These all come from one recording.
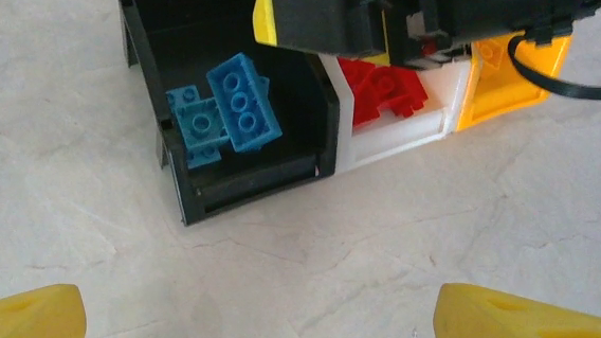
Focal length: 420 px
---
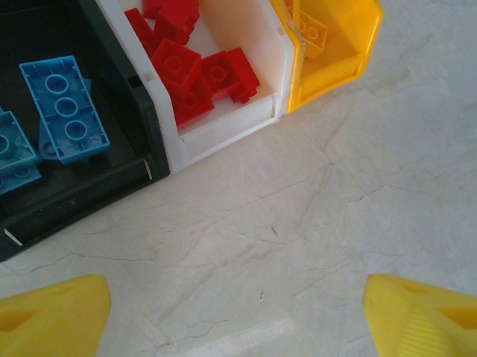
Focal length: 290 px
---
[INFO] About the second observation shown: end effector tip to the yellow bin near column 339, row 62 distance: 10.5 in.
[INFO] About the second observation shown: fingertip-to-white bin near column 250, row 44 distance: 8.8 in.
